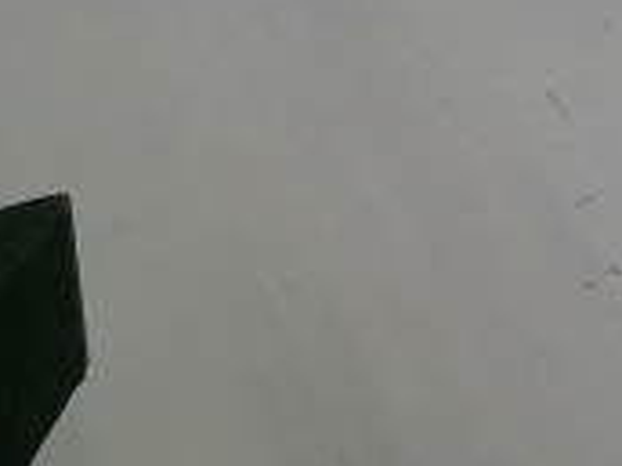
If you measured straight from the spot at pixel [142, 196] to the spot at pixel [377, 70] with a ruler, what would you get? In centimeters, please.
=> 10.1 cm
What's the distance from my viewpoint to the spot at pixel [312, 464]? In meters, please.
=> 0.256 m
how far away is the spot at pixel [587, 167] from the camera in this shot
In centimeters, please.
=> 28.9 cm
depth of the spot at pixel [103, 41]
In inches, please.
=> 12.1 in
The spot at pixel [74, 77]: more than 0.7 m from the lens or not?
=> no
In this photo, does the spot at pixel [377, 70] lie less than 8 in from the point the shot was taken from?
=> no
